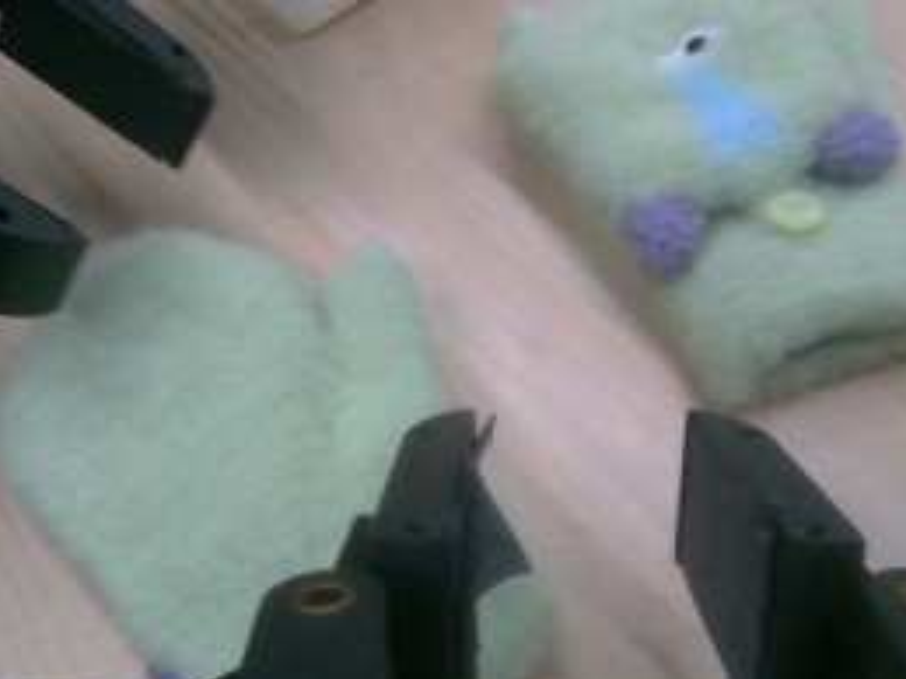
Input: Do you know how wide the purple bobble at (862, 141) is?
Output: 1.5 cm
